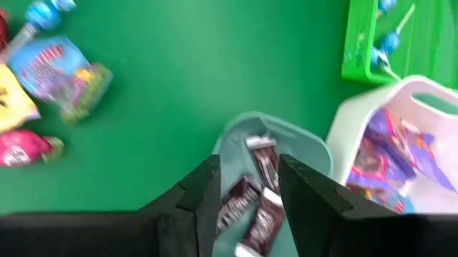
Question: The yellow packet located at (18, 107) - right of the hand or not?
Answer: No.

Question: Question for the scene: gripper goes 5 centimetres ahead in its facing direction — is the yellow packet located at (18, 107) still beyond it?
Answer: Yes.

